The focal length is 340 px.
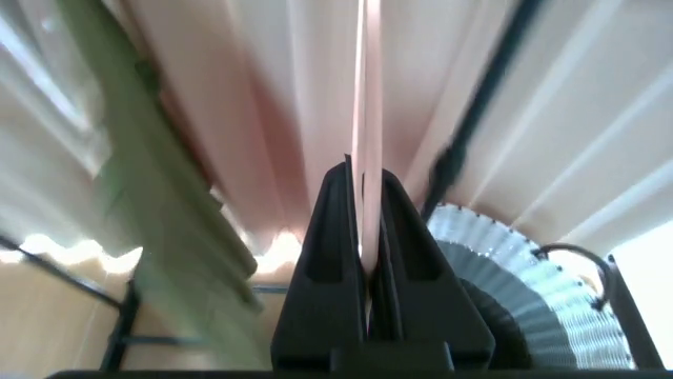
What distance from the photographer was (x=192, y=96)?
0.560m

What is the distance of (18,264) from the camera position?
43.24 inches

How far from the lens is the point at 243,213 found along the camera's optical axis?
920 mm

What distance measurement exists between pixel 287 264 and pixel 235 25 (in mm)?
786

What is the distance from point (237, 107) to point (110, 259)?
32.07 inches

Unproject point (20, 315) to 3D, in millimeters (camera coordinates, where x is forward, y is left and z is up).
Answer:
(1023, 943, -376)

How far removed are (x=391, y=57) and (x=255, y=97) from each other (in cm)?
23.8

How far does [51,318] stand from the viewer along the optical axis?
1022 mm

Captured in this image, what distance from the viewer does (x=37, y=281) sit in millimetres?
1070

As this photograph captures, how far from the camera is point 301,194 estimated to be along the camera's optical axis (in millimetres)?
867

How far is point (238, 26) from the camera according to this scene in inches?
18.49

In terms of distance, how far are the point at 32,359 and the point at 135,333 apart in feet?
0.944

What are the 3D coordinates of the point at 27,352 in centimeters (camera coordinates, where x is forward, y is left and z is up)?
(97.6, 87.8, -46.4)

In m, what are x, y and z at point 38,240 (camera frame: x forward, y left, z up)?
(0.984, 0.856, -0.145)

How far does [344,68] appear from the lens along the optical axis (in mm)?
533

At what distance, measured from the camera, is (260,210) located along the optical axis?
91.8 centimetres
